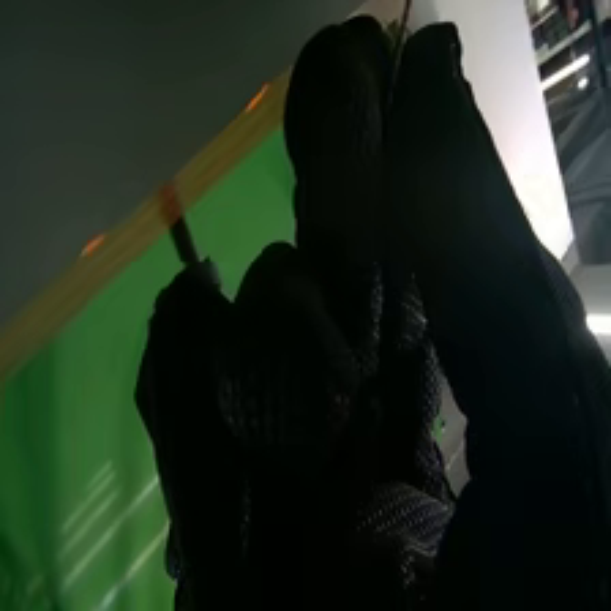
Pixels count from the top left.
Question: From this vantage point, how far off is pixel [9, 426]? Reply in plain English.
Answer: Looking through the camera, pixel [9, 426] is about 108.2 centimetres away.

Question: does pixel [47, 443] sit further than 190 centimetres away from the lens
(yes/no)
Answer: no

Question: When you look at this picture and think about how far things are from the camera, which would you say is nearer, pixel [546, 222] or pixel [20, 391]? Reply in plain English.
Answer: Comparing how far pixel [546, 222] and pixel [20, 391] are from the camera, the nearer is pixel [20, 391].

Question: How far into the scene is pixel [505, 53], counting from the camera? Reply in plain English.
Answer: Looking through the camera, pixel [505, 53] is about 268.0 centimetres away.

